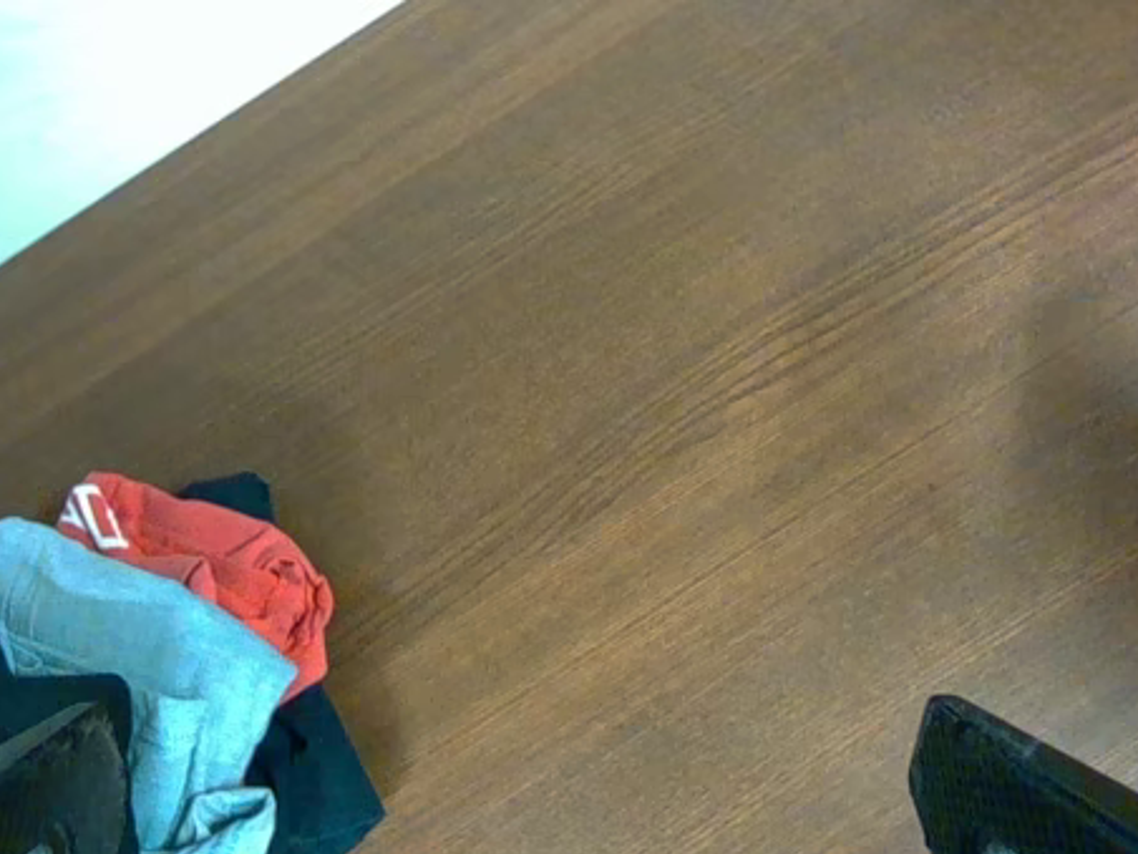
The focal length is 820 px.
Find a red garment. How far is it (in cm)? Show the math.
Location: (187, 540)
Endpoints: (94, 473), (323, 647)
Size in pixels = sqrt((323 - 94)**2 + (647 - 473)**2) = 288 px
True size ~ 16.4 cm
Distance = focal length * true size / size in pixels = 820 * 16.4 / 288 = 46.7 cm
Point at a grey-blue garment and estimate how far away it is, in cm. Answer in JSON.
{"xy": [86, 615], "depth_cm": 35.6}
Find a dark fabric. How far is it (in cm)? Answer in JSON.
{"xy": [305, 767], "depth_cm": 39.3}
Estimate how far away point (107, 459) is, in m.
0.54
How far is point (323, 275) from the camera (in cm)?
55.0
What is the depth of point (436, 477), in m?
0.48
